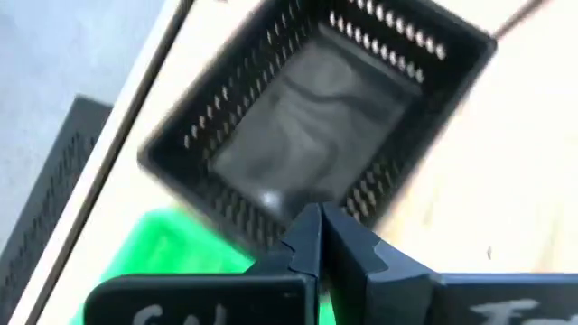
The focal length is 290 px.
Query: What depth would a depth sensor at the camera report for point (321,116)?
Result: The distance from the camera to point (321,116) is 0.250 m.
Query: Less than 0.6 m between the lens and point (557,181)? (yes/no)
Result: yes
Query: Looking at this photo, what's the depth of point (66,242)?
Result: Point (66,242) appears at a camera distance of 0.229 m.
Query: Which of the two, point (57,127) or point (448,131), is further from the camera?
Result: As for point (57,127) and point (448,131), the farther away is point (57,127).
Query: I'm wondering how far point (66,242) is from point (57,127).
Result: The vector from point (57,127) to point (66,242) has a length of 1.211 m.
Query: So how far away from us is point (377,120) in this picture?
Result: Measured from the camera, point (377,120) is 0.248 m away.
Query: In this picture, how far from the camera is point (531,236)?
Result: From the lens, point (531,236) is about 0.235 m away.
